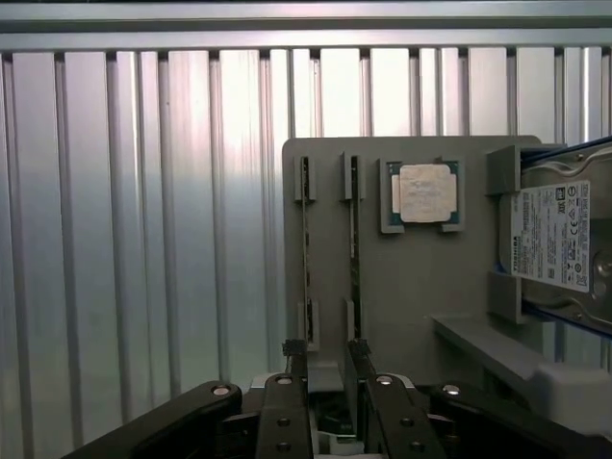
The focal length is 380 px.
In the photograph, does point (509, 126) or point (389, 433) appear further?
point (509, 126)

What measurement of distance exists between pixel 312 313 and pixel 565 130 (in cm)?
25.3

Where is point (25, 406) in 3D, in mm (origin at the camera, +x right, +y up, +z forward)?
(-225, -142, 298)

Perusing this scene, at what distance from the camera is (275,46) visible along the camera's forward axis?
0.299 metres

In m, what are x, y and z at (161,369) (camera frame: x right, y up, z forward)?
(-0.116, -0.113, 0.301)

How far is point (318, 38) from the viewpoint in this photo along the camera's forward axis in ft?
0.981

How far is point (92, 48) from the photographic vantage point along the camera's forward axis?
295 mm

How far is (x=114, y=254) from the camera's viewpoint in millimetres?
299

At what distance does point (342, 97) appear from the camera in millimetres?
302

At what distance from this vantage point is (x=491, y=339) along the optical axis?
0.242 m

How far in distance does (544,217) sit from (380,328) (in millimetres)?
138

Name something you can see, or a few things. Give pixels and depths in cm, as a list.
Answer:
- hard drive (562, 240): 22.3 cm
- square silver processor (425, 191): 28.2 cm

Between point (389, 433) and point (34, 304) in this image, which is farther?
point (34, 304)

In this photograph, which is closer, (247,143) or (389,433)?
(389,433)

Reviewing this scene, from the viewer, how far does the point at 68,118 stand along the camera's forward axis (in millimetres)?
296

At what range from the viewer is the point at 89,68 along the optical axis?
0.296m

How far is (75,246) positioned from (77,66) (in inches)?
5.57

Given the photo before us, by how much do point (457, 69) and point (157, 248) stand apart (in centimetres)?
28.0
